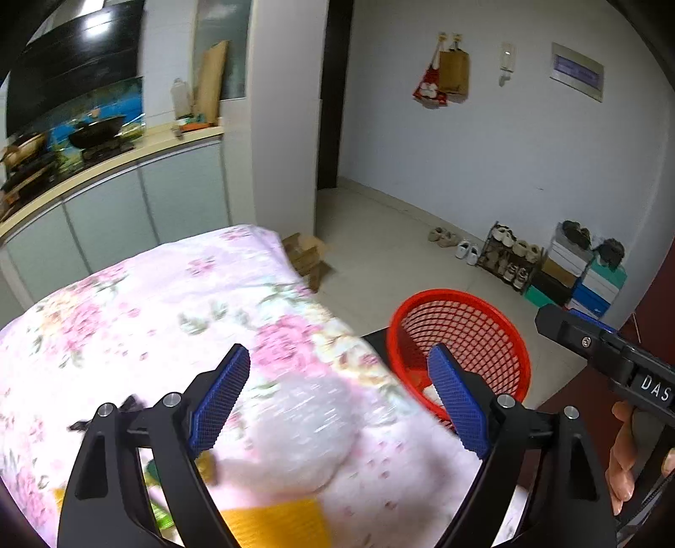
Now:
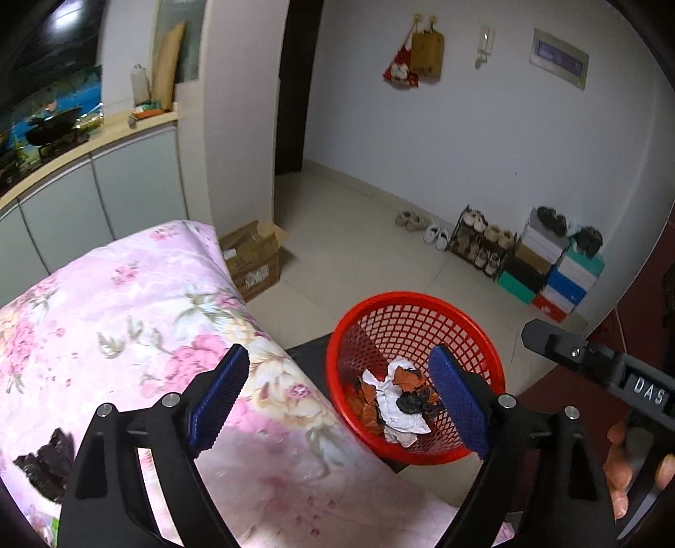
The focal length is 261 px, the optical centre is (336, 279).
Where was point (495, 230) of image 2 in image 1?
[522, 245]
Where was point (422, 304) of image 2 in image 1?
[461, 300]
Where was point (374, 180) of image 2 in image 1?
[407, 197]
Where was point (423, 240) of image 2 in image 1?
[454, 256]
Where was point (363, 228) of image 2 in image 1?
[397, 244]
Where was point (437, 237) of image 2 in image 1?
[467, 253]
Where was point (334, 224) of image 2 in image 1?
[370, 240]
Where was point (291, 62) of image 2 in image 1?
[324, 81]
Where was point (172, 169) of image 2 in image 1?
[217, 181]
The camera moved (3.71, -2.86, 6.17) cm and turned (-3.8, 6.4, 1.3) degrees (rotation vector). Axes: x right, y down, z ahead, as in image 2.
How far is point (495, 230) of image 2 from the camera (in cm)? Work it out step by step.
Match in image 1: (522, 245)
Lens distortion: too large to triangulate
Estimated depth ≈ 139.1 cm
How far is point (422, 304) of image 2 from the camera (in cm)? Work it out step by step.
Match in image 1: (461, 300)
Lens distortion: too large to triangulate
Estimated depth ≈ 31.9 cm
